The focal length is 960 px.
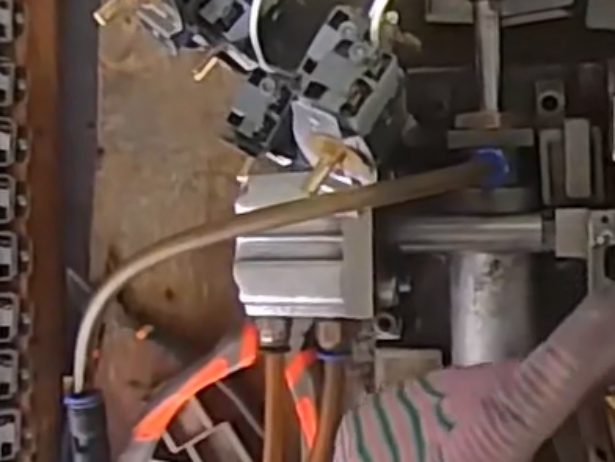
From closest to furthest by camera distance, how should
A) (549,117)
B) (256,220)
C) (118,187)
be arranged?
1. (256,220)
2. (549,117)
3. (118,187)

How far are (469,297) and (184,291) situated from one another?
0.512 feet

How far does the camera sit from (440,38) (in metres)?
0.439

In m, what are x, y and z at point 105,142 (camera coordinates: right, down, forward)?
(-0.103, -0.046, 0.492)

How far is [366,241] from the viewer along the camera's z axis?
36.0cm

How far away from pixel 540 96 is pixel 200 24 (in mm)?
150

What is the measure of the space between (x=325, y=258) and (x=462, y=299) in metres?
0.067

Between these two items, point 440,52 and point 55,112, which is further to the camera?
point 55,112

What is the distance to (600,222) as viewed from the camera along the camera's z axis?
349mm

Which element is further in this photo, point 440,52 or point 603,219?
point 440,52

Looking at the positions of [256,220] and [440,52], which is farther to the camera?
[440,52]

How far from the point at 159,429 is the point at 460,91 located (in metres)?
0.215

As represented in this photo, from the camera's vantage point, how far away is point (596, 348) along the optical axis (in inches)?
10.20

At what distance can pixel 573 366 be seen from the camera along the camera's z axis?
0.259 m

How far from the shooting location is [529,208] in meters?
0.394

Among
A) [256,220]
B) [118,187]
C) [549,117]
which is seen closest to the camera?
[256,220]

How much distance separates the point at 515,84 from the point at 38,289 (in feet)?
0.817

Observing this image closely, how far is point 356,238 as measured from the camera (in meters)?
0.360

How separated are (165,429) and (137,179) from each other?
12.5 centimetres

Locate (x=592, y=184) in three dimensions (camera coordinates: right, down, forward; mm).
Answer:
(115, -19, 383)

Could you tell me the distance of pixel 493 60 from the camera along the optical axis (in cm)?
40.0

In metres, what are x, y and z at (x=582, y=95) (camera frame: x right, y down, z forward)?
(0.117, -0.058, 0.402)

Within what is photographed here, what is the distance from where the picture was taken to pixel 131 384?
48.8 cm
